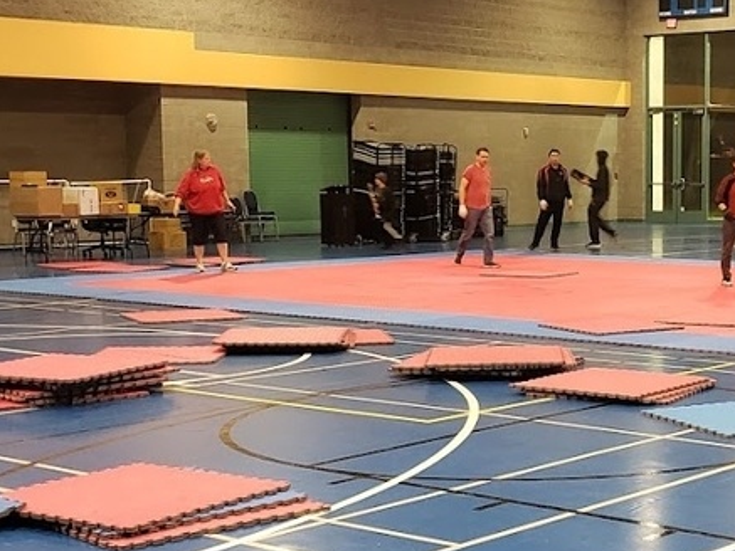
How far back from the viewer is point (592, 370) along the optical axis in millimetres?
11663

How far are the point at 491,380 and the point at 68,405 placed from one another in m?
3.30

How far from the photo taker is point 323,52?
3301 centimetres

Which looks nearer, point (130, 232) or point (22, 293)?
point (22, 293)

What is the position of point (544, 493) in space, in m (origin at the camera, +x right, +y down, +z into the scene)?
(0.97, 1.20, 7.87)

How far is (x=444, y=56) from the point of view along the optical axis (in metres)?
35.3

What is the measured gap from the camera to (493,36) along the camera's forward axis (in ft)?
119

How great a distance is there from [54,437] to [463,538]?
398cm

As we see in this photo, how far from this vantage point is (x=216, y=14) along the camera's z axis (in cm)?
3130

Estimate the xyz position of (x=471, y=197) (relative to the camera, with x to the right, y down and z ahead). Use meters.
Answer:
(1.69, -1.26, 23.33)

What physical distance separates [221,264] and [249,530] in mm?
17119

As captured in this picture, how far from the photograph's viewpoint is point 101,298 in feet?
65.1

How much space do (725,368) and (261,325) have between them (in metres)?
5.97

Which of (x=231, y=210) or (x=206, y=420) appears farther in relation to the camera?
(x=231, y=210)

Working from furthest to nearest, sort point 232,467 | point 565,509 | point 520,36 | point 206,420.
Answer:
point 520,36 > point 206,420 > point 232,467 > point 565,509

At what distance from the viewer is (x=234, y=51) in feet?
103

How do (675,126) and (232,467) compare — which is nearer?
(232,467)

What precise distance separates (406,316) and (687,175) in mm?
24738

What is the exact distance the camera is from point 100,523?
726 centimetres

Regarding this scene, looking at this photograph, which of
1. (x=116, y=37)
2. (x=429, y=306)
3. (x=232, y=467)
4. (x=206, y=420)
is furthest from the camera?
(x=116, y=37)

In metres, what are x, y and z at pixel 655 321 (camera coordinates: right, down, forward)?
(3.05, 0.49, 15.09)

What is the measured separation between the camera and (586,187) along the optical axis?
3982 centimetres

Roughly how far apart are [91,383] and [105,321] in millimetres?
5710
